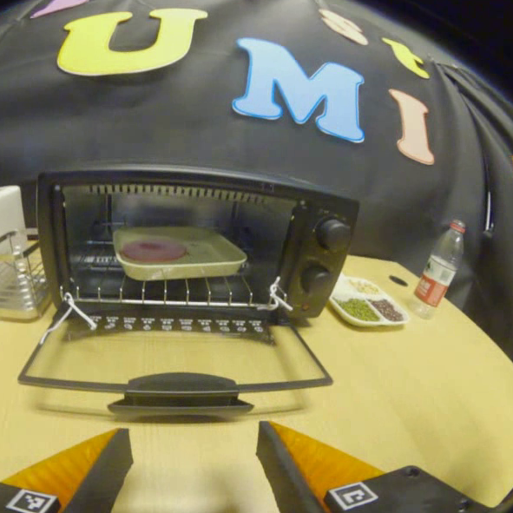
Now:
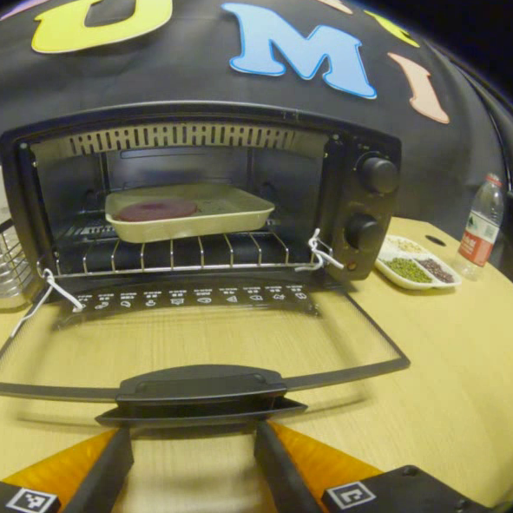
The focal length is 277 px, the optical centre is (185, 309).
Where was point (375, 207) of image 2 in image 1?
[328, 261]
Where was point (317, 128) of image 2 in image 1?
[288, 196]
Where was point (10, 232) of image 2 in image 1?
[35, 256]
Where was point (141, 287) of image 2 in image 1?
[139, 314]
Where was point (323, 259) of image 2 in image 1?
[278, 303]
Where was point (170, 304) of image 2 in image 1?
[161, 329]
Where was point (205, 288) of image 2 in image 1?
[187, 319]
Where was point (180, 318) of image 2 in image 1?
[167, 339]
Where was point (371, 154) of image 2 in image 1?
[330, 217]
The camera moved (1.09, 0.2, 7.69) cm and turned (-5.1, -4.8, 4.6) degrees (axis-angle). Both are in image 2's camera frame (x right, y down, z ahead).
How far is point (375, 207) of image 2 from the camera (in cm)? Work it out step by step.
Match in image 1: (328, 261)
Lens distortion: too large to triangulate
Estimated depth ≈ 19.9 cm
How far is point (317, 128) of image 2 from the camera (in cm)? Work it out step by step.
Match in image 1: (288, 196)
Lens distortion: too large to triangulate
Estimated depth ≈ 15.8 cm
